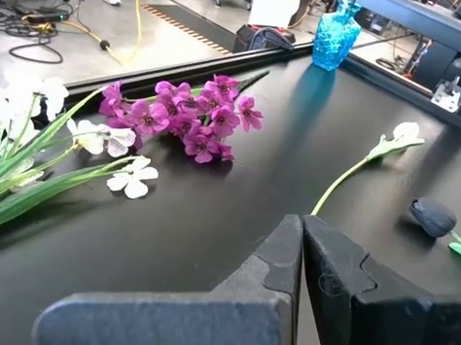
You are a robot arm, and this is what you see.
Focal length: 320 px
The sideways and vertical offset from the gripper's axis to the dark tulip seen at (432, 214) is 14.6 centimetres to the right and 8.9 centimetres down.
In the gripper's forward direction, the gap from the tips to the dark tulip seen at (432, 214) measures 18.3 centimetres.
